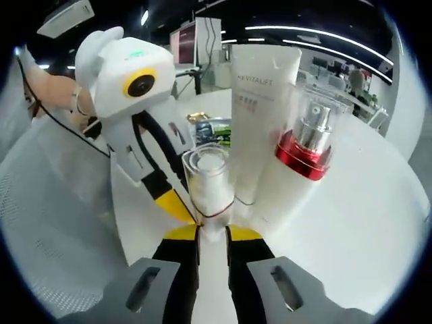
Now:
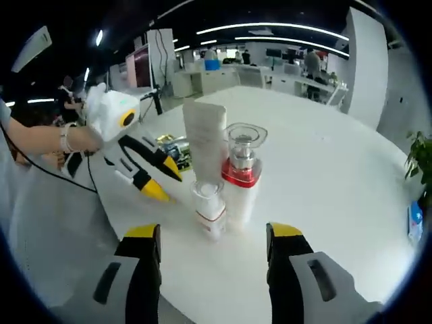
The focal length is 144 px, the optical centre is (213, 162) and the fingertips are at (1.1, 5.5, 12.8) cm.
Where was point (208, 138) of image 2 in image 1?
[265, 94]
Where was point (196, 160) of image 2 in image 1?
[239, 130]
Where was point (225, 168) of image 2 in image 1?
[283, 140]
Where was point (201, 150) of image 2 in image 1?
[251, 114]
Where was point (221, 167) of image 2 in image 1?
[276, 139]
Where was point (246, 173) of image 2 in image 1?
[314, 154]
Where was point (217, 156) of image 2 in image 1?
[274, 124]
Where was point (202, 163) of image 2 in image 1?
[249, 132]
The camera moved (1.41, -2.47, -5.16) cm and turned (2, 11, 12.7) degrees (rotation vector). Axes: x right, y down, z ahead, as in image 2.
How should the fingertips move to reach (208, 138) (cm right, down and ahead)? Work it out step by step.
Same point in image 1: (265, 94)
Lens distortion: too large to triangulate
Depth by eye ≈ 14.6 cm
Right of the camera = (x − centre x) × depth ÷ focal length = (208 − 213) × 14.6 ÷ 144 = -0.5 cm
Down from the camera = (y − centre y) × depth ÷ focal length = (138 − 162) × 14.6 ÷ 144 = -2.4 cm
Offset = (right, down, depth) − fingertips = (-0.5, -2.4, 14.6) − (1.1, 5.5, 12.8) = (-1.6, -7.9, 1.8) cm
Between the fingers? no
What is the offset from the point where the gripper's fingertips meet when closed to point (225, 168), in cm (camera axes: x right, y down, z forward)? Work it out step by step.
Same point in image 1: (283, 140)
Lens distortion: small
With the camera's turn undone = (283, 140) rotated by (-2, -11, -12.7) degrees = (246, 136)
Parallax in y = 136 − 168 = -32 px
Pixels from centre = 136 − 162 = -26 px
Depth = (focal length × move down − pixels from centre × move ahead) ÷ parallax = (144 × (-2.47) − (-26) × (-5.16)) ÷ (-32) = (-355.68 − 134.16) ÷ (-32) = -489.84 ÷ (-32) = 15.3 cm
Right of the camera = (x − centre x) × depth ÷ focal length = (225 − 213) × 15.3 ÷ 144 = 1.3 cm
Down from the camera = (y − centre y) × depth ÷ focal length = (168 − 162) × 15.3 ÷ 144 = 0.6 cm
Offset = (right, down, depth) − fingertips = (1.3, 0.6, 15.3) − (1.1, 5.5, 12.8) = (0.2, -4.9, 2.5) cm
Between the fingers? no
